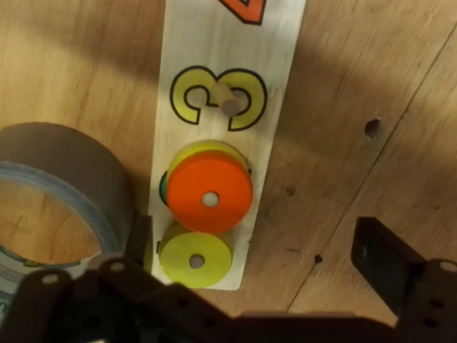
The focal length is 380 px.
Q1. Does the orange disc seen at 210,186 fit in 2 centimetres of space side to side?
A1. No.

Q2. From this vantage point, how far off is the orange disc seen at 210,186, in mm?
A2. Maybe 156 millimetres.

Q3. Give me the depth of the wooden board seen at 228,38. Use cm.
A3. Somewhere near 16.1 centimetres.

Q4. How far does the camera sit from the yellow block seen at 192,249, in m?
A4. That's 0.181 metres.

